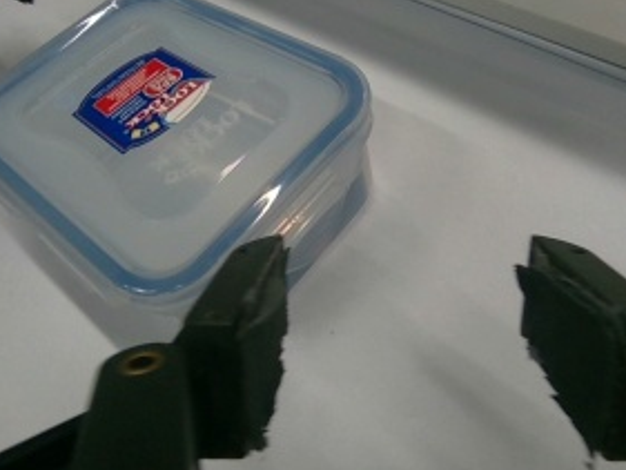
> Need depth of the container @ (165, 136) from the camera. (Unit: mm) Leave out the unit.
143
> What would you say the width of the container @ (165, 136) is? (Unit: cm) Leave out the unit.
12.1
